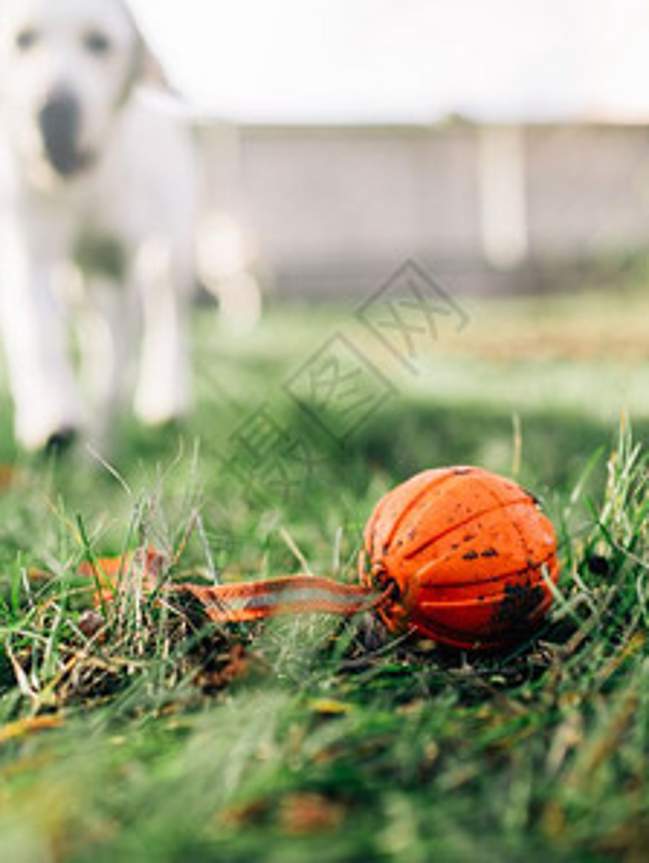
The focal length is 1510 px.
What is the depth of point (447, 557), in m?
0.503
